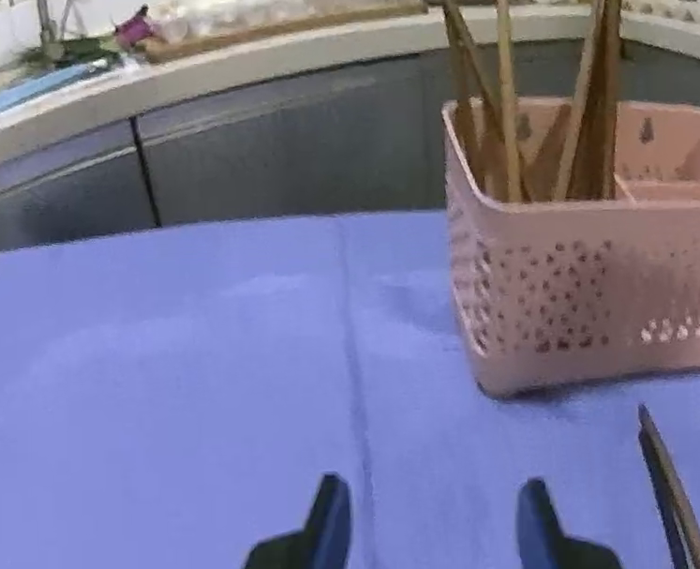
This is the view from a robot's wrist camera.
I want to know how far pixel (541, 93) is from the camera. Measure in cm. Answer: 83.3 centimeters
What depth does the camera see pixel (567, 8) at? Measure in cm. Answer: 85.2 centimeters
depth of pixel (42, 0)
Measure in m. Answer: 0.817 meters
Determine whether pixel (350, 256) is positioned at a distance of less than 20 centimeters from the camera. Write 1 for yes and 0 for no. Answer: 0
